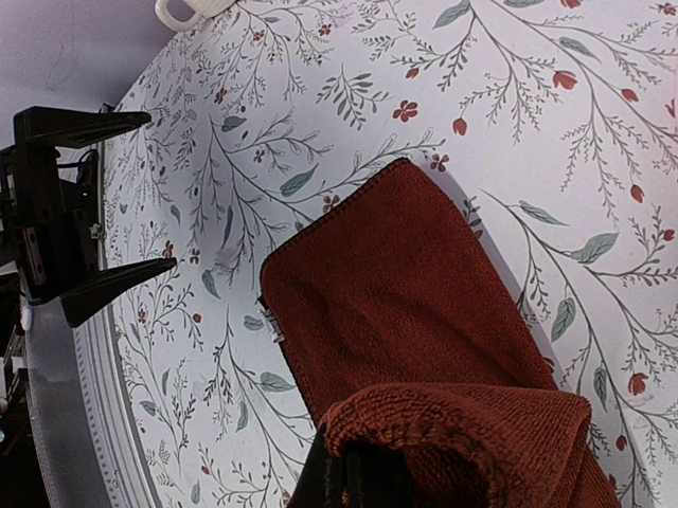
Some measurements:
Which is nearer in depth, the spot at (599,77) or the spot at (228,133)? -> the spot at (599,77)
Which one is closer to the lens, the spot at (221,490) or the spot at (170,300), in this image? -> the spot at (221,490)
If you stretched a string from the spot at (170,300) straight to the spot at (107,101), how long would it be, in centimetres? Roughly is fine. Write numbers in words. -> forty-nine centimetres
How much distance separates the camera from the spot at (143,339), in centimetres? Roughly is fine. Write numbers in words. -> thirty-two centimetres
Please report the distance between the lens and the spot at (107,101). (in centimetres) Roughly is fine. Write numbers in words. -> fifty-four centimetres
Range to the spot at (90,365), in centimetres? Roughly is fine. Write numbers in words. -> thirty-eight centimetres
